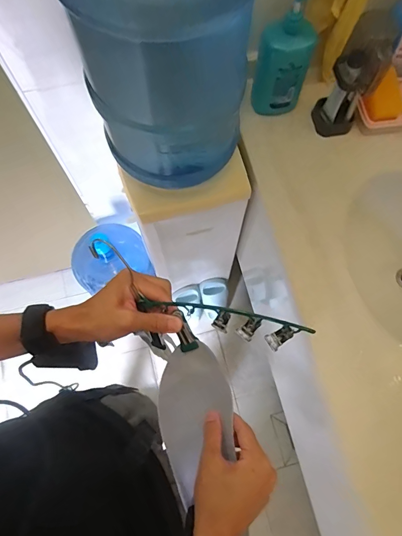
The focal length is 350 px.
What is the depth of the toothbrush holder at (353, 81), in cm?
68.1
